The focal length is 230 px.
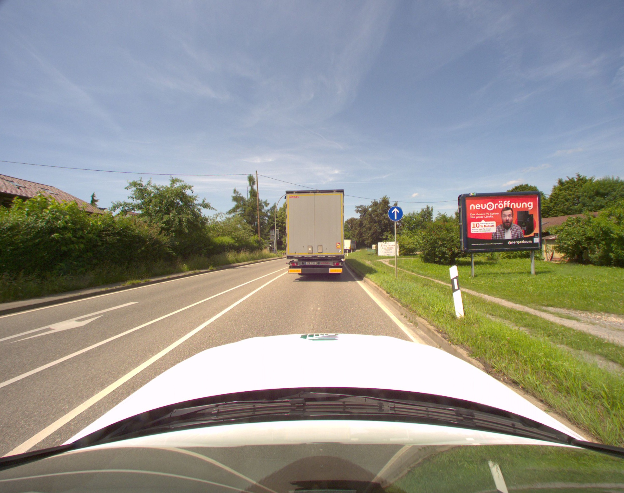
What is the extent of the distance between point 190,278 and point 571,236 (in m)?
22.1

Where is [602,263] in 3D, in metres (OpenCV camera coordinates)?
(16.68, 1.08, 13.60)

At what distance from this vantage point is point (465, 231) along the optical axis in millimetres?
11250

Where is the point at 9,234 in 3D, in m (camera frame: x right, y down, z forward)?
(-9.34, -0.31, 7.11)

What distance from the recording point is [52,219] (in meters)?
8.05

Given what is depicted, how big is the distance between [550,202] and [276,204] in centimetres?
4599

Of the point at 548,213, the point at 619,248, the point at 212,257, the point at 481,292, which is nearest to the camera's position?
the point at 481,292

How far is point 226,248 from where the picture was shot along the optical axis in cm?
2210

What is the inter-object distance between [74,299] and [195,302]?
3.99 meters

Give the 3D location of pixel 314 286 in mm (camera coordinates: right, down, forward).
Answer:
(-76, 1571, 9088)

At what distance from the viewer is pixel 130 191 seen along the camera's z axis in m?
15.4

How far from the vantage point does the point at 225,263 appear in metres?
19.5

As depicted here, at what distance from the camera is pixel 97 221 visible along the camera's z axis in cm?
935

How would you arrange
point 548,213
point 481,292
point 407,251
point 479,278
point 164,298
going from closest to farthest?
point 164,298 < point 481,292 < point 479,278 < point 407,251 < point 548,213

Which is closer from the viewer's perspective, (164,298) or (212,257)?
(164,298)

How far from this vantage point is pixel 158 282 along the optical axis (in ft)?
34.1

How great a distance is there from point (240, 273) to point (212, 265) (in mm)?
4751

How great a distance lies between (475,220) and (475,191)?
1.37 meters

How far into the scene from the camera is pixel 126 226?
440 inches

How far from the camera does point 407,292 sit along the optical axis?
6.43 metres

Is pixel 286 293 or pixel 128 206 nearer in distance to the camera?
pixel 286 293

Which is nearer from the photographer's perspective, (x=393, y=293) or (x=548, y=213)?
(x=393, y=293)

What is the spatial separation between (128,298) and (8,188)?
2838 centimetres
